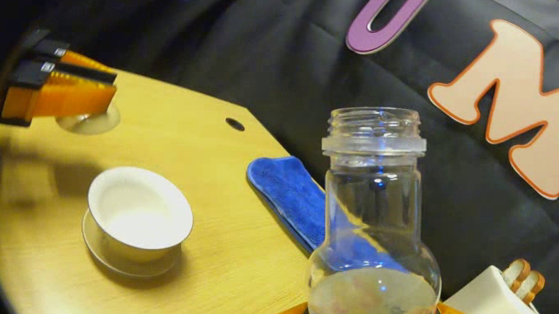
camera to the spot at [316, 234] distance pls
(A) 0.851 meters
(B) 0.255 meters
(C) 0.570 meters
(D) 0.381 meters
D
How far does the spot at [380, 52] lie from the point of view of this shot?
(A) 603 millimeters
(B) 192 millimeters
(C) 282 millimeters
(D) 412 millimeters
A
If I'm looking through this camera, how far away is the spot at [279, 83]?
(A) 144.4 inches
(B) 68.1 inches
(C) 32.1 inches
C
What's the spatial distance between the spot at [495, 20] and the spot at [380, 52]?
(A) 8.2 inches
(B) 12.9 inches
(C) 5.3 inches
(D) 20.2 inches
B
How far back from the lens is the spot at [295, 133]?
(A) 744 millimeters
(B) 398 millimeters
A
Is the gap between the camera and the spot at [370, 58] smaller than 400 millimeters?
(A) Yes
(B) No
B
